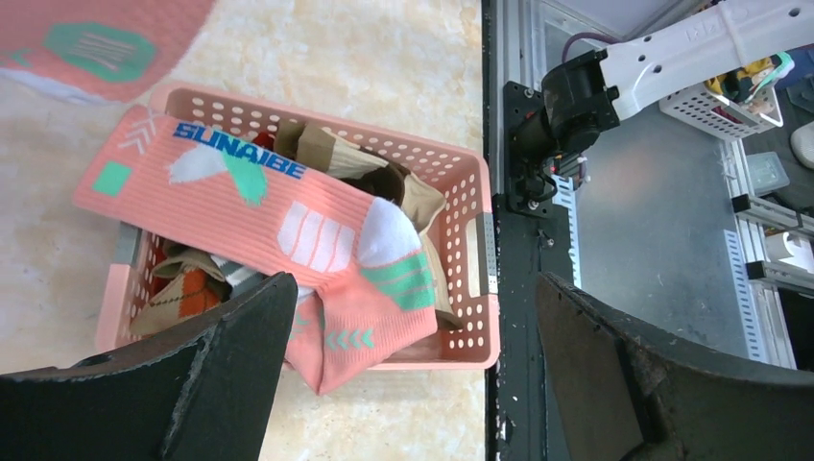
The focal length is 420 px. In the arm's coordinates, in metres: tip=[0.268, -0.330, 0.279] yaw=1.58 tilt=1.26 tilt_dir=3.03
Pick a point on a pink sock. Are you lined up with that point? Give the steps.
Pink sock: at (193, 184)
Where the gripper would land if lowered vertically: (327, 335)
Error right in the picture ~ -0.100 m
Error up in the picture ~ 0.093 m
Picture right, in the arm's axes = (cos(yaw), sin(yaw)) = (cos(1.58), sin(1.58)) = (-0.009, 1.000)
Picture up, in the arm's axes = (-sin(yaw), cos(yaw)) = (-1.000, -0.009)
Move = error right * picture right + error up * picture up = -0.100 * (-0.009, 1.000) + 0.093 * (-1.000, -0.009) = (-0.092, -0.101) m
Target = tip + move = (0.268, -0.330) + (-0.092, -0.101) = (0.176, -0.431) m
Length of the move = sqrt((-0.092)**2 + (-0.101)**2) = 0.137 m
Lined up (within 0.02 m)? 0.137 >= 0.02, so no
